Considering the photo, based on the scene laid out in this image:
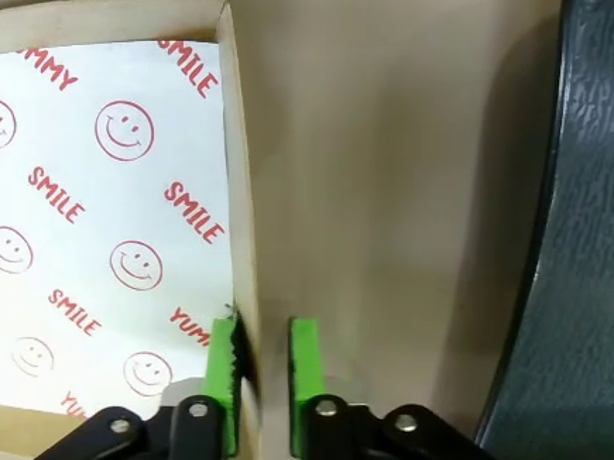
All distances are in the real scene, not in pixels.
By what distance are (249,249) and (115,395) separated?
8.5 centimetres

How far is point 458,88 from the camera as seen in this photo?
0.439ft

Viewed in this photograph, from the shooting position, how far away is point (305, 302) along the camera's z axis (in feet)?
0.528

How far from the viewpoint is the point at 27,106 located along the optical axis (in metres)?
0.129

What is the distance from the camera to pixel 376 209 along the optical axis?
0.148 metres

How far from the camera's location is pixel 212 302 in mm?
156

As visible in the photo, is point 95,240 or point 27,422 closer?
point 95,240

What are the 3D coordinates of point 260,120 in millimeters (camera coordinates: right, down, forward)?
(-12, -30, 137)

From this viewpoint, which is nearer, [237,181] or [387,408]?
[237,181]

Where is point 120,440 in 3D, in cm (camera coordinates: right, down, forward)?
(-3.5, 4.1, 8.7)

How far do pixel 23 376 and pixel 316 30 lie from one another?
6.30 inches

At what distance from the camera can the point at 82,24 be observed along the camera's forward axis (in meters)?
0.117

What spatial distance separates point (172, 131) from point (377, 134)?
0.056m

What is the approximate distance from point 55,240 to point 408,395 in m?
0.133

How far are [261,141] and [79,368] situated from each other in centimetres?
10.6

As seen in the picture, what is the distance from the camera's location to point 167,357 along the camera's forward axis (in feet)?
0.543

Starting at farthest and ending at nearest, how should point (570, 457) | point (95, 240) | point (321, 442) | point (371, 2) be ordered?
point (570, 457) > point (95, 240) > point (371, 2) > point (321, 442)

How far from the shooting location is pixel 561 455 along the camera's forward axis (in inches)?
7.45

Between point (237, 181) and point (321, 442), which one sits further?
point (237, 181)

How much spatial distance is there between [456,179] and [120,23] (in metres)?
0.102

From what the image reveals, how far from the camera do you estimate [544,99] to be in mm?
135

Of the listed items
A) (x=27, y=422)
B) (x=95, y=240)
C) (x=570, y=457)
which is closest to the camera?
(x=95, y=240)

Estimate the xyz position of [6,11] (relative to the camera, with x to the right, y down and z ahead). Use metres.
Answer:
(-0.079, -0.058, 0.110)
